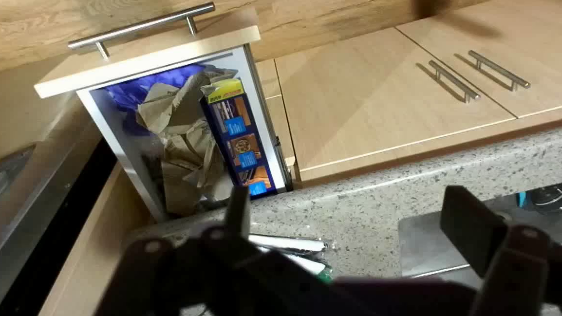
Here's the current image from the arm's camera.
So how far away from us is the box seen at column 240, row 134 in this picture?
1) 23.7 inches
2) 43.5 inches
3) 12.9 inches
1
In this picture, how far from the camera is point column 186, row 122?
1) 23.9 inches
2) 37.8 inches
1
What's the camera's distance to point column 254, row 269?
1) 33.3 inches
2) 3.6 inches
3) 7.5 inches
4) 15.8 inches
2
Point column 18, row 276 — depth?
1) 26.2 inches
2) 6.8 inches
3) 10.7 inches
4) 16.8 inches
4
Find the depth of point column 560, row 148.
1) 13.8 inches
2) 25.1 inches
2
